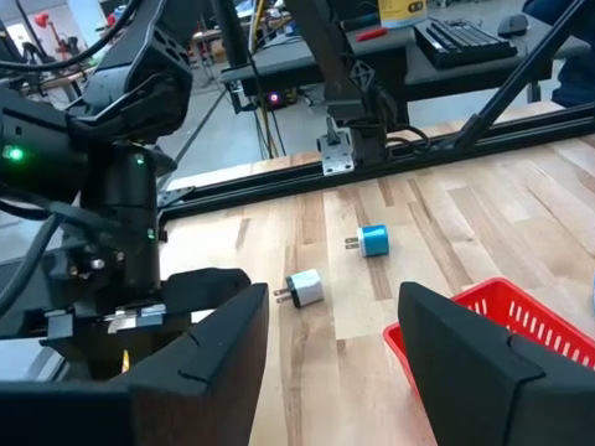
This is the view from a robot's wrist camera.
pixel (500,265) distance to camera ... 41.3 centimeters.
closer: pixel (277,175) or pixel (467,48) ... Pixel (277,175).
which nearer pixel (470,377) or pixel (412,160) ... Pixel (470,377).
